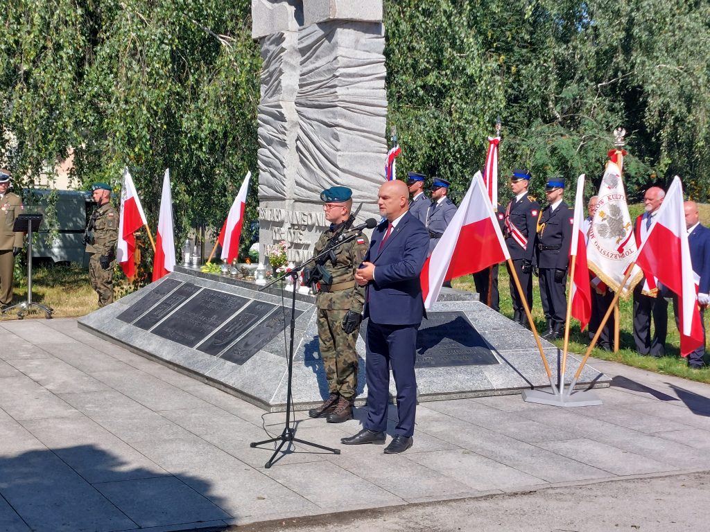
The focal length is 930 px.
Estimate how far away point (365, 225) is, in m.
6.207
